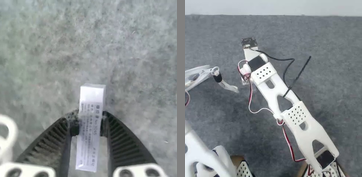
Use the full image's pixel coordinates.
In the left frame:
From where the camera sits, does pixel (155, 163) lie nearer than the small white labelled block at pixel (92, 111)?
Yes
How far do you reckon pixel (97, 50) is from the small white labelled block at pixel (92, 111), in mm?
54 mm
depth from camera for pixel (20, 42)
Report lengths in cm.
14.9 cm
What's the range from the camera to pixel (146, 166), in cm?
7.8 cm
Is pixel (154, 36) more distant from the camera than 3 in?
Yes
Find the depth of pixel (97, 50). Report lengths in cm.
14.1 cm
